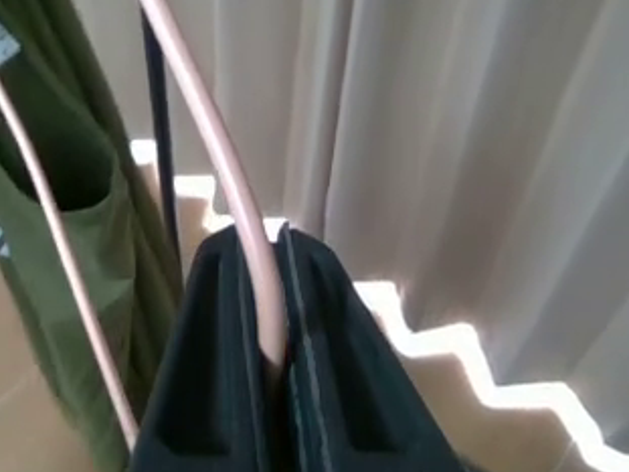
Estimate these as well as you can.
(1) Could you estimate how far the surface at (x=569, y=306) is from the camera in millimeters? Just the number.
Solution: 1080
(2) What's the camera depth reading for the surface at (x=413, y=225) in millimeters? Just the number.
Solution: 1140
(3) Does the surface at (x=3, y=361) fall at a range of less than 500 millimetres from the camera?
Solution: no
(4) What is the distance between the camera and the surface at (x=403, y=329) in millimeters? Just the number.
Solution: 1246
